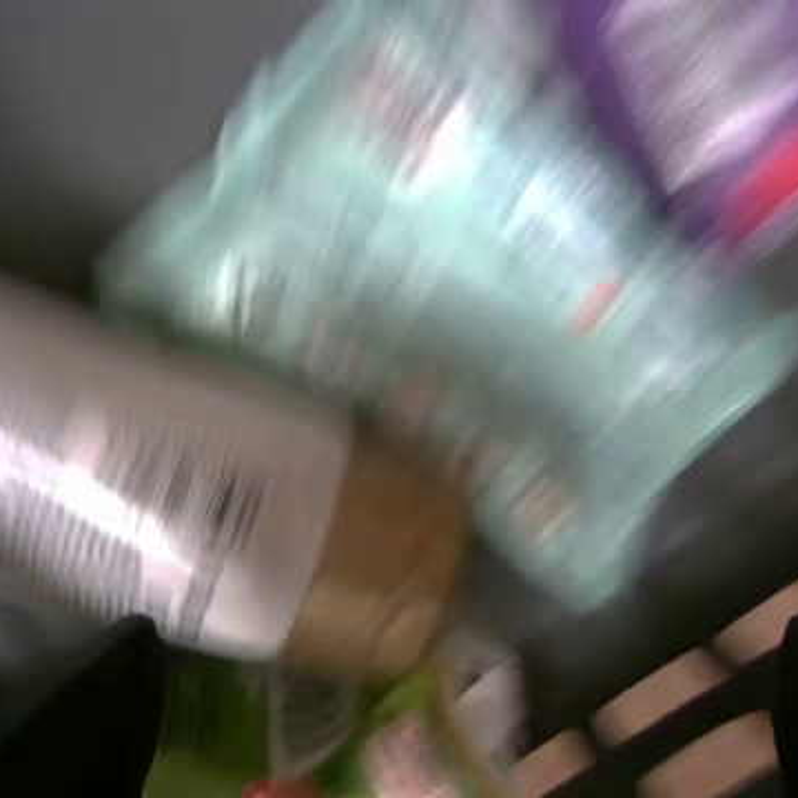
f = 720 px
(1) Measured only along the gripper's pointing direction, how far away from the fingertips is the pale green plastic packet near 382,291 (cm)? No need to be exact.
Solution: Around 8 cm to go.
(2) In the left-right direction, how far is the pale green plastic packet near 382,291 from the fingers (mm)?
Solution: About 16 mm left.
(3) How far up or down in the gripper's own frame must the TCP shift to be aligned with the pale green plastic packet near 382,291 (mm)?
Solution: You'd move 24 mm up.
